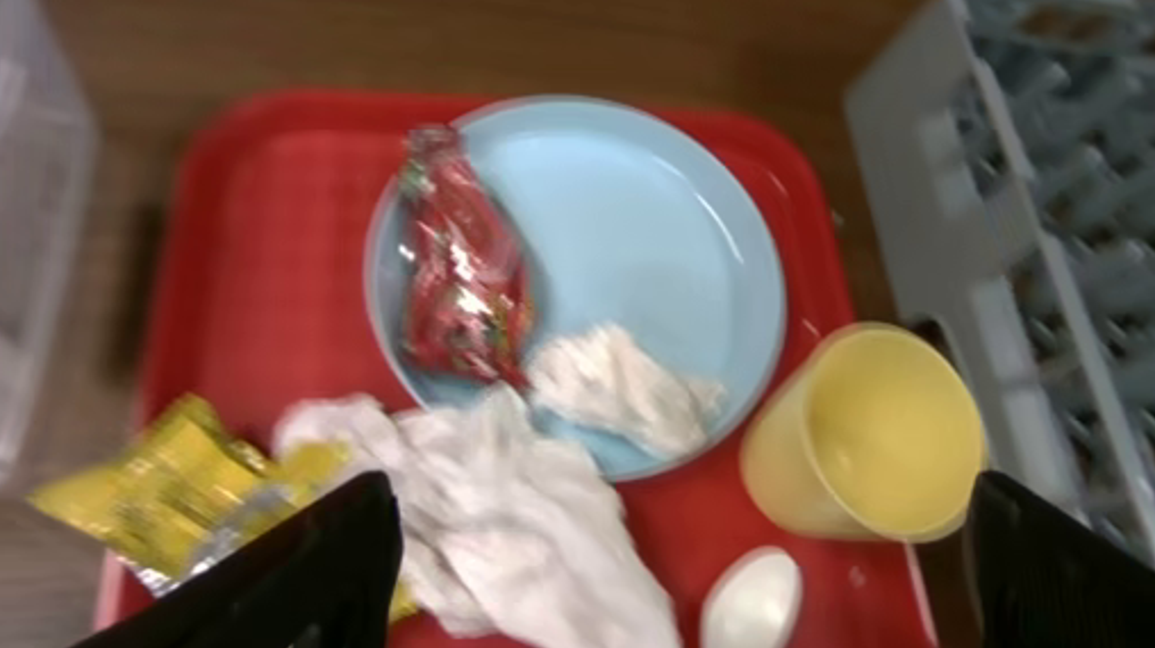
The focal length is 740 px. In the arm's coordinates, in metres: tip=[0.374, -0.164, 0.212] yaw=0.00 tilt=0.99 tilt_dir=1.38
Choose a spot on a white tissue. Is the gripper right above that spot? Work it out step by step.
White tissue: pixel (524, 569)
Where the gripper would land: (522, 603)
Error right in the picture ≈ -0.001 m
Error up in the picture ≈ 0.011 m
Picture right, in the arm's axes = (cos(yaw), sin(yaw)) = (cos(0.00), sin(0.00)) = (1.000, 0.000)
Picture up, in the arm's axes = (-sin(yaw), cos(yaw)) = (0.000, 1.000)
Move = error right × picture right + error up × picture up = -0.001 × (1.000, 0.000) + 0.011 × (0.000, 1.000) = (-0.001, 0.011) m
Target = tip + move = (0.374, -0.164) + (-0.001, 0.011) = (0.373, -0.153) m
Length of the move = √((-0.001)² + 0.011²) = 0.011 m
Lined up (within 0.02 m)? 0.011 < 0.02, so yes
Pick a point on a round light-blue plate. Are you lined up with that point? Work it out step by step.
Round light-blue plate: pixel (635, 217)
Where the gripper would land: (522, 603)
Error right in the picture ≈ 0.037 m
Error up in the picture ≈ 0.177 m
Picture right, in the arm's axes = (cos(yaw), sin(yaw)) = (cos(0.00), sin(0.00)) = (1.000, 0.000)
Picture up, in the arm's axes = (-sin(yaw), cos(yaw)) = (0.000, 1.000)
Move = error right × picture right + error up × picture up = 0.037 × (1.000, 0.000) + 0.177 × (0.000, 1.000) = (0.037, 0.177) m
Target = tip + move = (0.374, -0.164) + (0.037, 0.177) = (0.411, 0.013) m
Length of the move = √(0.037² + 0.177²) = 0.181 m
Lined up (within 0.02 m)? 0.181 ≥ 0.02, so no
